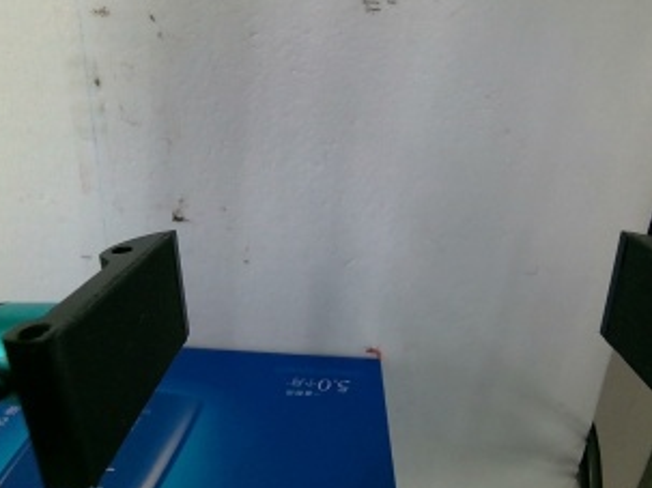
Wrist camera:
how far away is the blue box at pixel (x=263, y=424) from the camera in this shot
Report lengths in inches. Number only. 8.8
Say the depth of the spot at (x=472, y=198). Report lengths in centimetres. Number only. 24.5
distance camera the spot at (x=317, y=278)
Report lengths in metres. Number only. 0.263
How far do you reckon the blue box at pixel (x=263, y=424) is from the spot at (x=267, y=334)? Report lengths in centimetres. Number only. 6.3
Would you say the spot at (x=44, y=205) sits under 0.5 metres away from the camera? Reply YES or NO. YES
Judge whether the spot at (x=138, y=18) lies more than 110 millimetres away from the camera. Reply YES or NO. YES
